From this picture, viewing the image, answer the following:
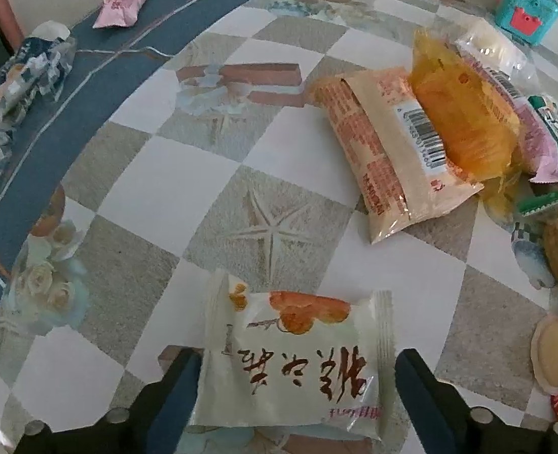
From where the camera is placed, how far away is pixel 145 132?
0.183 metres

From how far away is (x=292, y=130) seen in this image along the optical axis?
17.6 centimetres

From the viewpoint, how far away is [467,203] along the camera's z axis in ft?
0.503

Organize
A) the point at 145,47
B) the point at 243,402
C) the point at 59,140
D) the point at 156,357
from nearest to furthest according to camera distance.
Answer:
the point at 243,402 < the point at 156,357 < the point at 59,140 < the point at 145,47

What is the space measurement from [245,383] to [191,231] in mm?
79

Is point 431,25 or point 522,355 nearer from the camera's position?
point 522,355

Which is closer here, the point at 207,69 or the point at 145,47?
the point at 207,69

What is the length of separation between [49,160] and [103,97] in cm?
6.5

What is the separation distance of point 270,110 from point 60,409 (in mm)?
210

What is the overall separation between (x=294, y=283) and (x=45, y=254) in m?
0.150

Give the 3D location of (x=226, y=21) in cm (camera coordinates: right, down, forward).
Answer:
(-5.1, -19.6, 24.4)

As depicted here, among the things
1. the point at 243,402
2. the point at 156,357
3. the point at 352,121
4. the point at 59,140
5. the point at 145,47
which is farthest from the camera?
the point at 145,47

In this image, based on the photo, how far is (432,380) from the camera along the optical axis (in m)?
0.079

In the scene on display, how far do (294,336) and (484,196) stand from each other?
0.443ft

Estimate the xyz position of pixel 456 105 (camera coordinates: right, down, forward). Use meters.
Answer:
(0.090, -0.067, 0.135)

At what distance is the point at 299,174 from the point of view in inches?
6.39

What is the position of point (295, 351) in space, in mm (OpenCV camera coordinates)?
(6, 45, 107)

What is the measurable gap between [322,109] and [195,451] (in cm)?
19.7

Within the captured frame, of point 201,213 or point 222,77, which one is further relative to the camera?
point 222,77

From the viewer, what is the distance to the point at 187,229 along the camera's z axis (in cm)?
15.1

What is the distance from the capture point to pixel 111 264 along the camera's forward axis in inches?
5.72

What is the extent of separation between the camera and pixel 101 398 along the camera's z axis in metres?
0.116

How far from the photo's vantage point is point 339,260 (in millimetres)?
141
